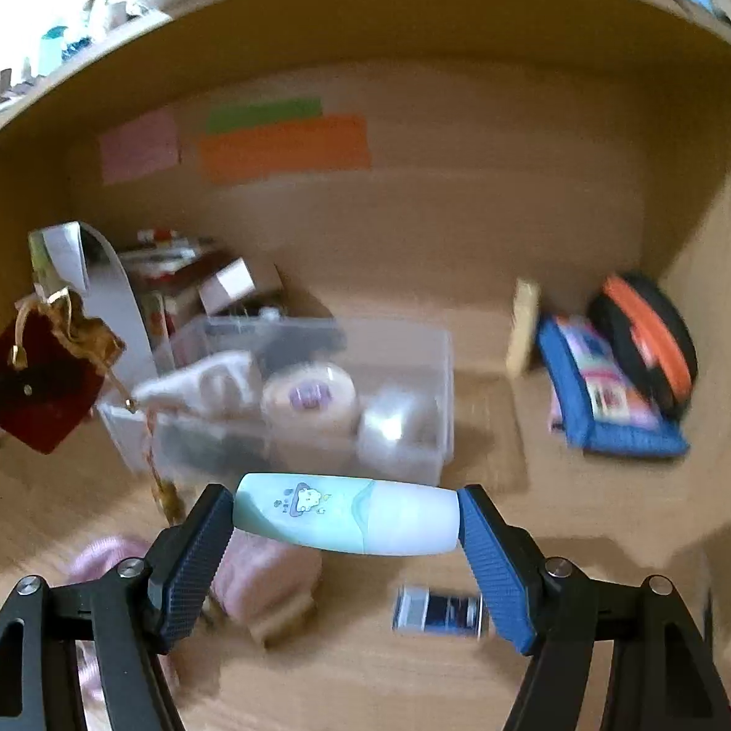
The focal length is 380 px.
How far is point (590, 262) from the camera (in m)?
0.33
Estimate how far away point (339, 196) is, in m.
0.37
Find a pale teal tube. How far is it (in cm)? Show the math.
Location: (348, 513)
Opposite edges: (345, 553), (351, 478)
Size in the image = √((351 − 345)² + (553 − 478)²) = 75 px
Actual size ≈ 2.3 cm
Distance = focal length × actual size ÷ size in the image = 380 × 2.3 ÷ 75 = 11.7 cm
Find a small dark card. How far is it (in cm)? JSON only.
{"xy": [441, 612], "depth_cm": 18.3}
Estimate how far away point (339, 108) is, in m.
0.31
